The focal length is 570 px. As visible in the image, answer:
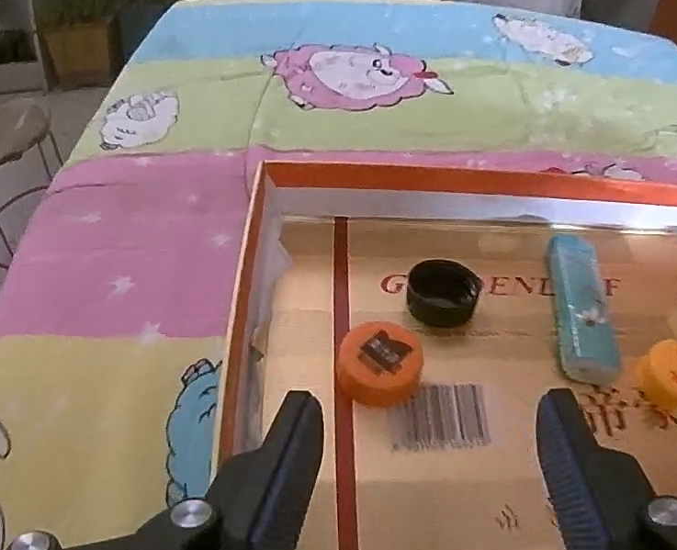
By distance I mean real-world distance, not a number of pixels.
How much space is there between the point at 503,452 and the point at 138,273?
0.171 metres

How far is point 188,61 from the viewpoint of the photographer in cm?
39.7

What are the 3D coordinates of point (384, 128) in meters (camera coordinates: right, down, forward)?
(0.027, -0.089, 0.336)

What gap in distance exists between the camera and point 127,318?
0.227 m

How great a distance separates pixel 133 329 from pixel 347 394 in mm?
94

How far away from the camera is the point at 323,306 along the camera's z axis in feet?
0.754

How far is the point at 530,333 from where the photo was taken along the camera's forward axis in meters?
0.220

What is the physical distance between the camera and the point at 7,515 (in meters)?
0.163

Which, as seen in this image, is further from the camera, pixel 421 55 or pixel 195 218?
pixel 421 55

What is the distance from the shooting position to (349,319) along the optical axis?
0.225 m

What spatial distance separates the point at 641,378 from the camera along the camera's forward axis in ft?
0.659

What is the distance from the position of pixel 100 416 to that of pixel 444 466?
126mm

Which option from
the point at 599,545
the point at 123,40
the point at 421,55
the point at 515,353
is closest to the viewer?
the point at 599,545

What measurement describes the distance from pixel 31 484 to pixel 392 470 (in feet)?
0.429

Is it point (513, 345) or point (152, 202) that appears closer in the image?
point (513, 345)

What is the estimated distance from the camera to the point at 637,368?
0.206 meters

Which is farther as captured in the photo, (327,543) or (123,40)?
(123,40)

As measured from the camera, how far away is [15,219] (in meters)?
1.212

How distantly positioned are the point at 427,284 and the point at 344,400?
0.064 meters

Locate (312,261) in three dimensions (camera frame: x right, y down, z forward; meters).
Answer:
(-0.011, -0.006, 0.250)

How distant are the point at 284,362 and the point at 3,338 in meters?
0.128

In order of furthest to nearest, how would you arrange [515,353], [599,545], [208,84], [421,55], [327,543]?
[421,55] > [208,84] > [515,353] > [327,543] > [599,545]

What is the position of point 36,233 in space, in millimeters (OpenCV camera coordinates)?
(-157, -20, 260)
